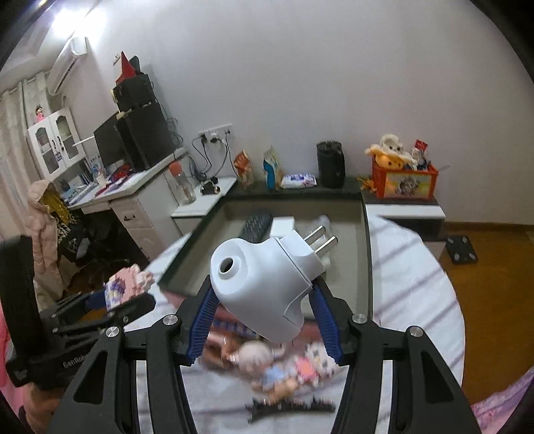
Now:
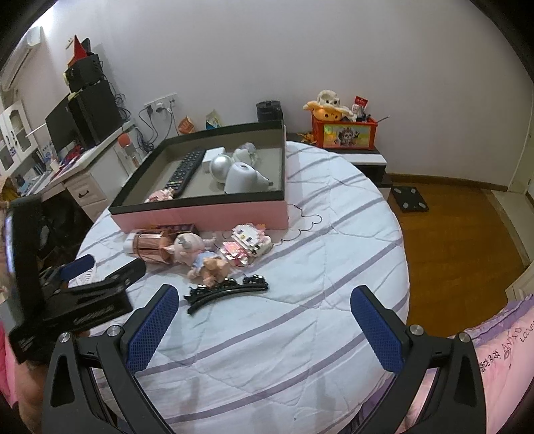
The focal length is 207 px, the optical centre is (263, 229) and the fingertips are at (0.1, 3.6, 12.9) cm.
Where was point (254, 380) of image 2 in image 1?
out of view
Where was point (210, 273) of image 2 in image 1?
[278, 396]
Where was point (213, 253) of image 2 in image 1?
[282, 367]
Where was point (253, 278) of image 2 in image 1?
[323, 402]
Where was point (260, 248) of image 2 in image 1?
[335, 372]
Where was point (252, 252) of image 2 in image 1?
[325, 376]
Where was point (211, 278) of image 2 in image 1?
[278, 398]
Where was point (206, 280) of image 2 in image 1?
[272, 397]
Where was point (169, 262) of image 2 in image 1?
[229, 367]
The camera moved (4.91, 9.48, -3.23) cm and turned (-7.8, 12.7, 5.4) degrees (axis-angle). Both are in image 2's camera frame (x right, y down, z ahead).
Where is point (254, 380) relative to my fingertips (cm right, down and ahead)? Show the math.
Match in image 1: out of view, so can't triangulate
Estimated depth ≈ 14.7 cm
Right of the camera ≈ -0.8 cm
Down from the camera ≈ 13.4 cm
From the fingertips = (right, down, depth) - fingertips = (-0.8, 13.4, 14.7) - (0.1, 3.6, 12.9) = (-0.9, 9.8, 1.8) cm
Would closing now pinch that exact spot? no
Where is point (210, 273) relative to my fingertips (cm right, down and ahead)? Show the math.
Match in image 1: (278, 396)
Lens distortion: too large to triangulate
Estimated depth ≈ 21.7 cm
Right of the camera ≈ -5.8 cm
Down from the camera ≈ 4.9 cm
From the fingertips = (right, down, depth) - fingertips = (-5.8, 4.9, 21.7) - (0.1, 3.6, 12.9) = (-5.9, 1.3, 8.8) cm
Would closing now pinch that exact spot? no
